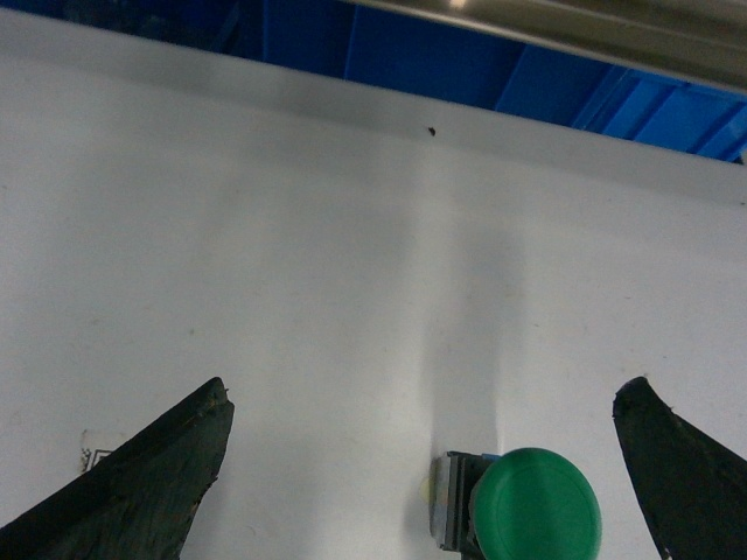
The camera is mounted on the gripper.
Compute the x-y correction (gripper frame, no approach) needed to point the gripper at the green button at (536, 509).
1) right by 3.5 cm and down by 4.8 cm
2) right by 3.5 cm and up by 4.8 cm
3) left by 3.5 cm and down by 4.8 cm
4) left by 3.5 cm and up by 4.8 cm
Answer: 1
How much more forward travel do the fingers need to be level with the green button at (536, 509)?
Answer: 0.6 cm.
